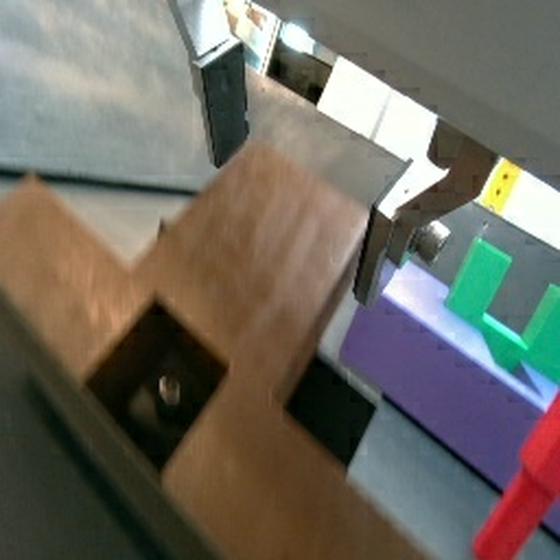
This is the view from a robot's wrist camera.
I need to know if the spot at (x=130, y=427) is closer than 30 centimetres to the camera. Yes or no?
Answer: Yes.
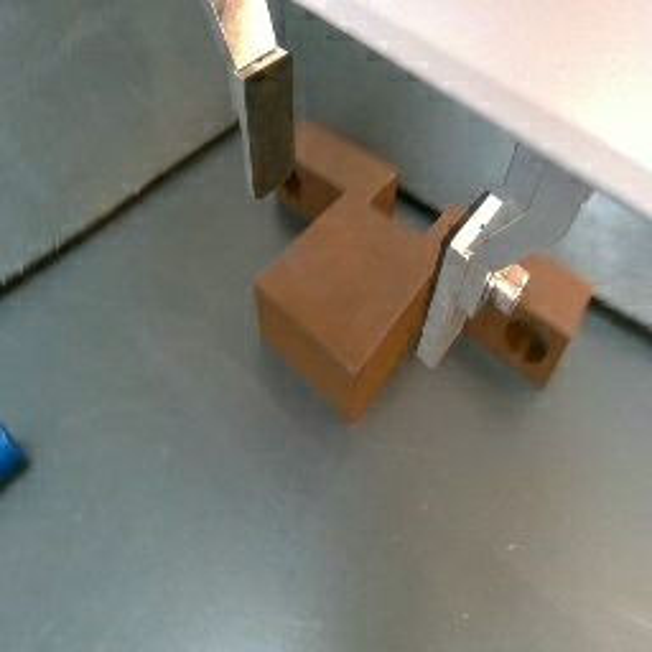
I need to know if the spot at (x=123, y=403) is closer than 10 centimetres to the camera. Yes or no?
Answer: No.
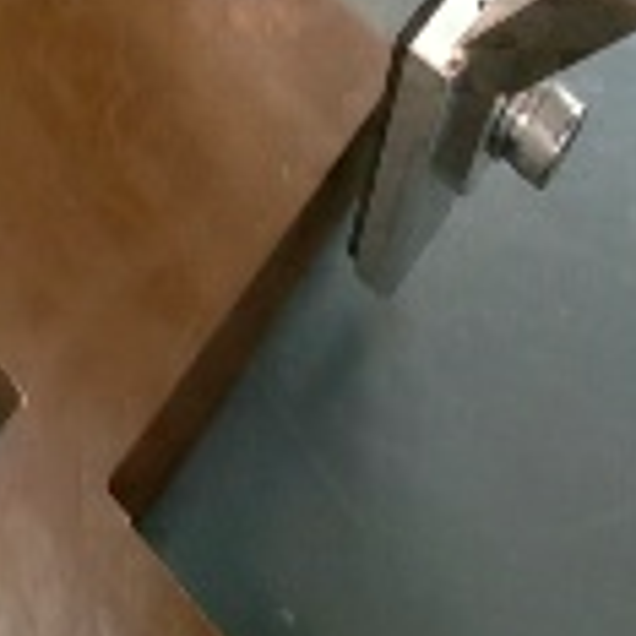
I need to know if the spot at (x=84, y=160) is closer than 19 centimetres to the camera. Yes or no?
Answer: Yes.
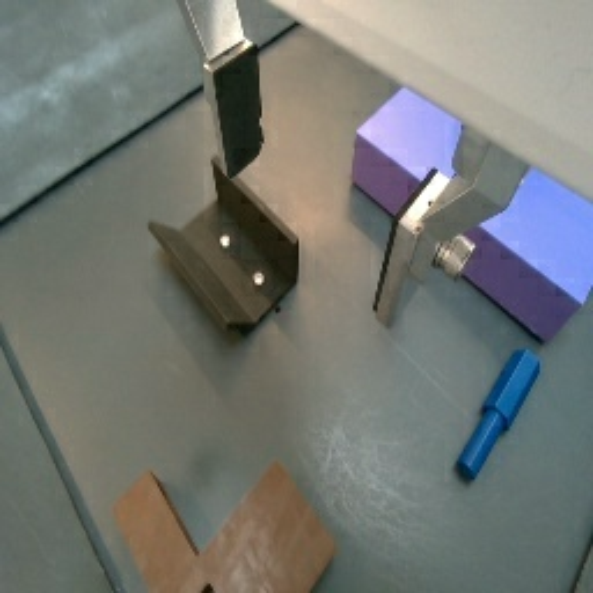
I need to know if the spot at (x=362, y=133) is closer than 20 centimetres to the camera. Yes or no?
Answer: No.
